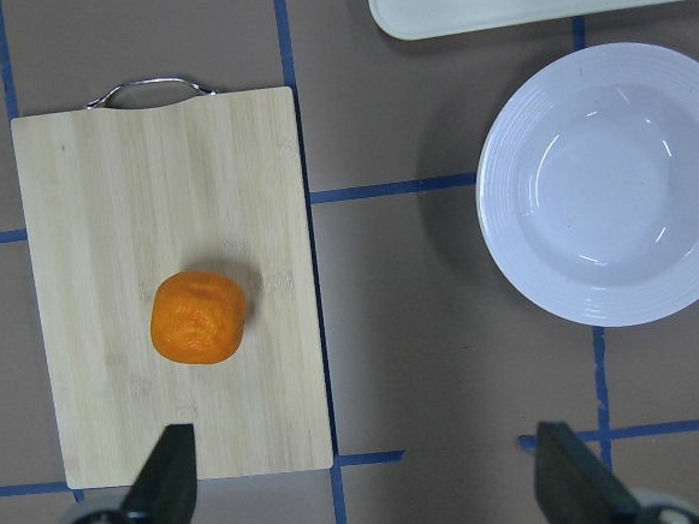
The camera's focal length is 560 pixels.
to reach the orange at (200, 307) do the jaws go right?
No
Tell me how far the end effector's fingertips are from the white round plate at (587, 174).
Approximately 38.8 centimetres
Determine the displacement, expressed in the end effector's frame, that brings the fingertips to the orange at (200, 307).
Left by 10.2 centimetres, then down by 2.3 centimetres, then forward by 25.4 centimetres
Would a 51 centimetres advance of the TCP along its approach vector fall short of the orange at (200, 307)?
No
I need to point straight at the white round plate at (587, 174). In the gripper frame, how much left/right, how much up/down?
Right by 21.1 centimetres, then up by 7.5 centimetres
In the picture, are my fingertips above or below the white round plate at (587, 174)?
Below
